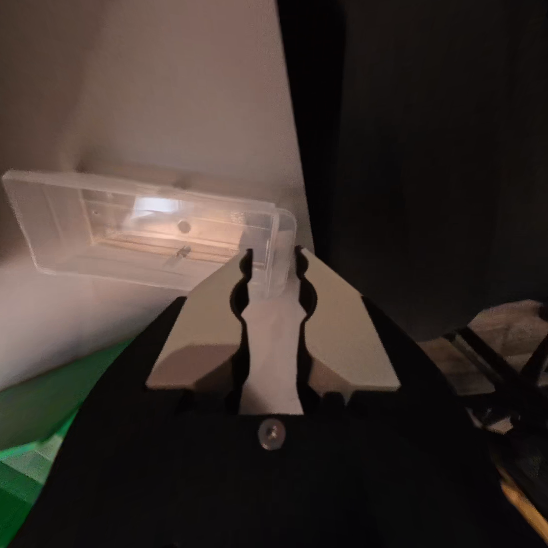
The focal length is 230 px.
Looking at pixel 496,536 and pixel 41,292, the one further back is pixel 41,292.
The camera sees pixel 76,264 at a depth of 15.9 centimetres.
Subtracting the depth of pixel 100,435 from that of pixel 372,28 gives 6.8 centimetres.
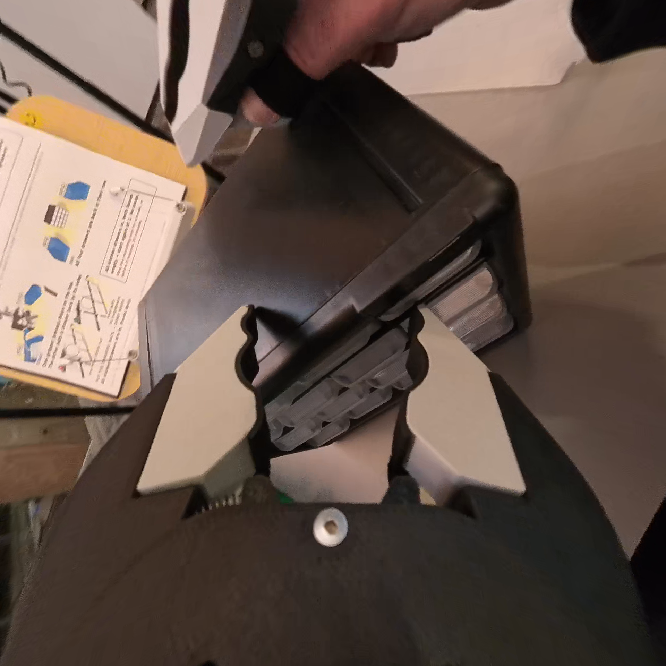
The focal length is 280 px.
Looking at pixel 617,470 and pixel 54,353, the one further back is pixel 54,353.
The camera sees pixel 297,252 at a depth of 14.4 centimetres.
